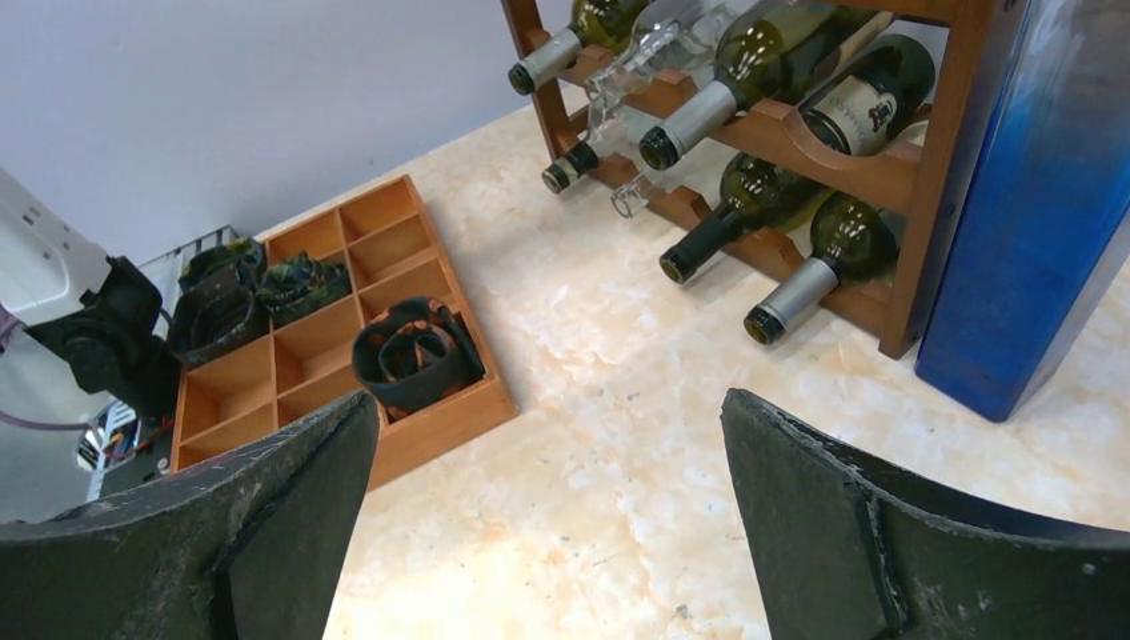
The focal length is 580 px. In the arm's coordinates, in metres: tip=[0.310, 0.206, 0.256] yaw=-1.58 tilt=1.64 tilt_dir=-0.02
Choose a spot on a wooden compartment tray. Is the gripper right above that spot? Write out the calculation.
Wooden compartment tray: pixel (284, 376)
Where the gripper would land: below the image
Error right in the image ~ -0.293 m
Error up in the image ~ 0.227 m
Image right, in the arm's axes = (cos(yaw), sin(yaw)) = (cos(-1.58), sin(-1.58)) = (-0.009, -1.000)
Image up, in the arm's axes = (-sin(yaw), cos(yaw)) = (1.000, -0.009)
Move = error right * image right + error up * image up = -0.293 * (-0.009, -1.000) + 0.227 * (1.000, -0.009) = (0.230, 0.291) m
Goal = tip + move = (0.310, 0.206) + (0.230, 0.291) = (0.540, 0.497) m
Length of the move = sqrt(0.230**2 + 0.291**2) = 0.371 m
Lined up (within 0.02 m)? 0.371 >= 0.02, so no
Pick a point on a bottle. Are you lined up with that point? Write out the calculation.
Bottle: pixel (539, 70)
Where the gripper would land: below the image
Error right in the image ~ -0.038 m
Error up in the image ~ 0.438 m
Image right, in the arm's axes = (cos(yaw), sin(yaw)) = (cos(-1.58), sin(-1.58)) = (-0.009, -1.000)
Image up, in the arm's axes = (-sin(yaw), cos(yaw)) = (1.000, -0.009)
Move = error right * image right + error up * image up = -0.038 * (-0.009, -1.000) + 0.438 * (1.000, -0.009) = (0.438, 0.034) m
Goal = tip + move = (0.310, 0.206) + (0.438, 0.034) = (0.748, 0.240) m
Length of the move = sqrt(0.438**2 + 0.034**2) = 0.439 m
Lined up (within 0.02 m)? 0.439 >= 0.02, so no
